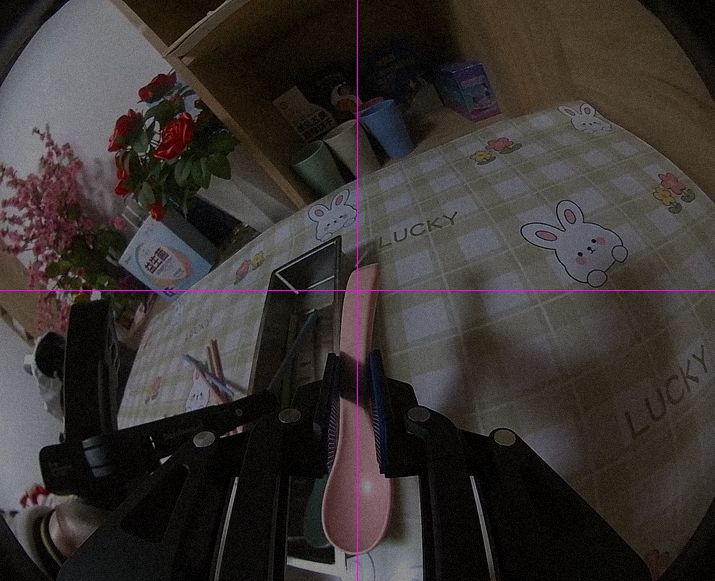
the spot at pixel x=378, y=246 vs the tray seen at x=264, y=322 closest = the tray seen at x=264, y=322
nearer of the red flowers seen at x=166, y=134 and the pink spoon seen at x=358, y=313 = the pink spoon
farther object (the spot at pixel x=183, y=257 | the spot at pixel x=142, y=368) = the spot at pixel x=183, y=257
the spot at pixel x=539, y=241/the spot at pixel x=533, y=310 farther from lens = the spot at pixel x=539, y=241
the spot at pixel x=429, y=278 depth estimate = 0.237 m
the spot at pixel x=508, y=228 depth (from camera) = 0.219 m
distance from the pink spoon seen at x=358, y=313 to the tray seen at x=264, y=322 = 0.163 m
